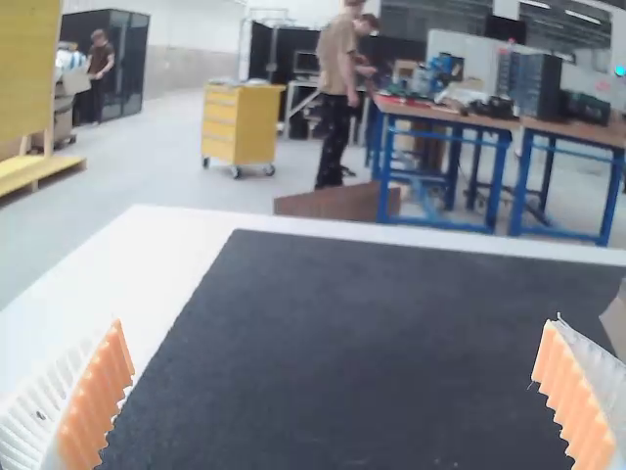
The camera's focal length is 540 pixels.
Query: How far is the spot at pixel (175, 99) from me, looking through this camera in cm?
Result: 870 cm.
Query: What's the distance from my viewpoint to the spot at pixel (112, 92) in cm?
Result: 715 cm.
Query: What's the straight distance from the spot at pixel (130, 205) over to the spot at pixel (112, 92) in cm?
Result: 434 cm.
